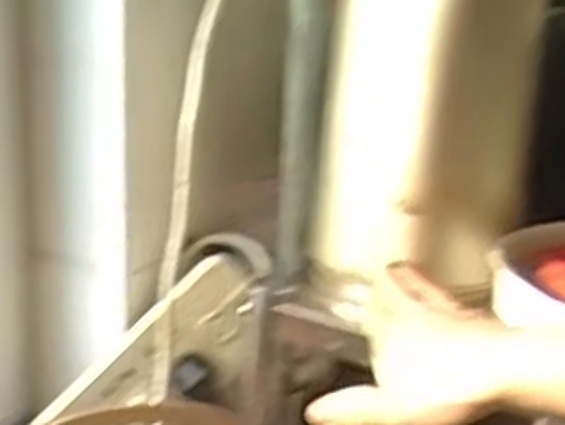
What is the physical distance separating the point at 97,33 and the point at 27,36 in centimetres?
6.0

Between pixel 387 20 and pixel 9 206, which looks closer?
pixel 387 20

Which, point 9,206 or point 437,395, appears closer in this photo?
point 437,395

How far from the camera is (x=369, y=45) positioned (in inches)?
27.01

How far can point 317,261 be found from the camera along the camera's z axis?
75.1 centimetres

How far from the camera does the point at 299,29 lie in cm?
71.8

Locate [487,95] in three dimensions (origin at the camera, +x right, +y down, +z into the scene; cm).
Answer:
(12.8, -7.4, 63.2)

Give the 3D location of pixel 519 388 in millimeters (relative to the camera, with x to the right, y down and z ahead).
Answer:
(114, 85, 482)

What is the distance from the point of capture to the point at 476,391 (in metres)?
0.506

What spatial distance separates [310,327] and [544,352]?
0.235 metres

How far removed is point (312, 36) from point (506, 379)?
31.1cm

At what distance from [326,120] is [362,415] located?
0.250 metres

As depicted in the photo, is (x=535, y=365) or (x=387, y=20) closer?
(x=535, y=365)

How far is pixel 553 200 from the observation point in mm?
763

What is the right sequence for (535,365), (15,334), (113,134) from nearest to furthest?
(535,365) < (113,134) < (15,334)

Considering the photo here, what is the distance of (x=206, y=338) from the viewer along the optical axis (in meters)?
0.750

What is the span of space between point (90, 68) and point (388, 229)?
24.1 cm

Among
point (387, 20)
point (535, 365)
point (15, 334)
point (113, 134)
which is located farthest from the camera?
point (15, 334)

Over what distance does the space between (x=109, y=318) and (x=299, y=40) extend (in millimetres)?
257

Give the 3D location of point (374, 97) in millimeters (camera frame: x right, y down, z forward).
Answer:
(63, -79, 694)

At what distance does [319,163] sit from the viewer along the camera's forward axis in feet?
2.443

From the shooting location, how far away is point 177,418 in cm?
67.2

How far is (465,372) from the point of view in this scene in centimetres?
51.2
